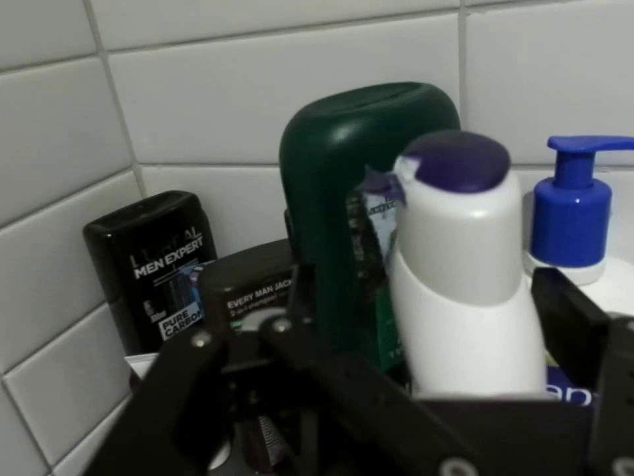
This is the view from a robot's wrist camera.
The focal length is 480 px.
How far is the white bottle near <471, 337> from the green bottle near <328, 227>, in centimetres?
That's roughly 9.1 cm.
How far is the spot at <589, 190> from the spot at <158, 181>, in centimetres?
That's roughly 26.5 cm.
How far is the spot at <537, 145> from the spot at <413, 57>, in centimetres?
That's roughly 7.3 cm.
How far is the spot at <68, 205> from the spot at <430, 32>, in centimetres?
That's roughly 22.7 cm.
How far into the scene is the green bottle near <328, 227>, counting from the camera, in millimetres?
I'd estimate 196 mm.
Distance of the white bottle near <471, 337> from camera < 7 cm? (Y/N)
N
